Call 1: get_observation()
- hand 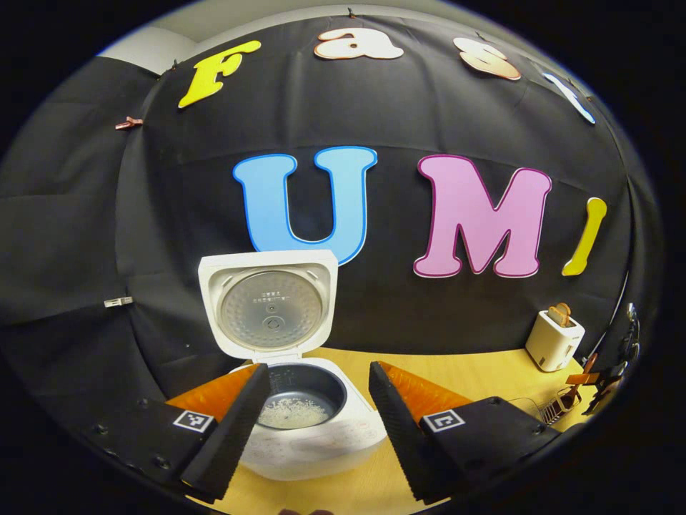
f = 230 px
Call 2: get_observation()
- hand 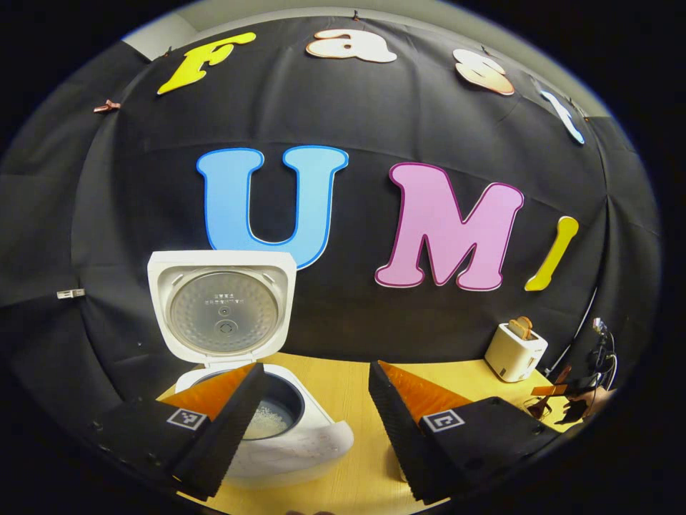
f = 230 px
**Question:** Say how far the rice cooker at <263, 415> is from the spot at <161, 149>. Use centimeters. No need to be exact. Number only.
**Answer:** 75

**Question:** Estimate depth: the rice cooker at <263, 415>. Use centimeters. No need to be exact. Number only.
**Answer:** 34

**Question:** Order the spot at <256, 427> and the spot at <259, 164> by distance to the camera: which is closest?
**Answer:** spot at <256, 427>

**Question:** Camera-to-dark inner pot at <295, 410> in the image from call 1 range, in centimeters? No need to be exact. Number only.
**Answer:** 37

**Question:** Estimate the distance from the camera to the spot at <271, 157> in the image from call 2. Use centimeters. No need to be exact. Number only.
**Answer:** 42

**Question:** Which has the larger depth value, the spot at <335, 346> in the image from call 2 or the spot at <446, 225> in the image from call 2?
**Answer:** spot at <335, 346> in the image from call 2

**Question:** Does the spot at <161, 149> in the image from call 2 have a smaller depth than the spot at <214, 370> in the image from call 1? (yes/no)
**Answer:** Yes.

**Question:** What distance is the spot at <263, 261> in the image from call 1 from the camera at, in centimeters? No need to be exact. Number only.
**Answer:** 34

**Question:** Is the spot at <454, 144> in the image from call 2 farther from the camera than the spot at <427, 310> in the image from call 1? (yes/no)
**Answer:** No.

